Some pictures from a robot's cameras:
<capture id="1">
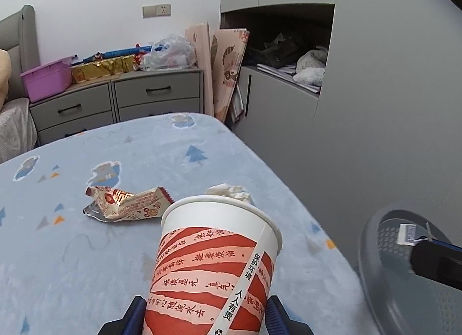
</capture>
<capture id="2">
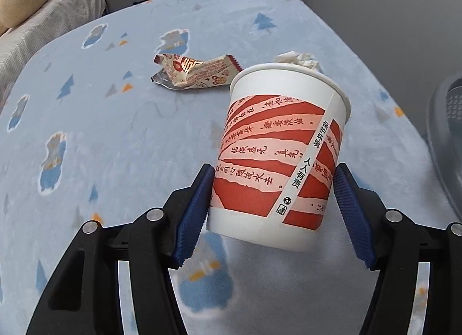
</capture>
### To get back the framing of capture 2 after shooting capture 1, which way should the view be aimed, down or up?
down

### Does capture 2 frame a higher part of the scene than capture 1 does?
no

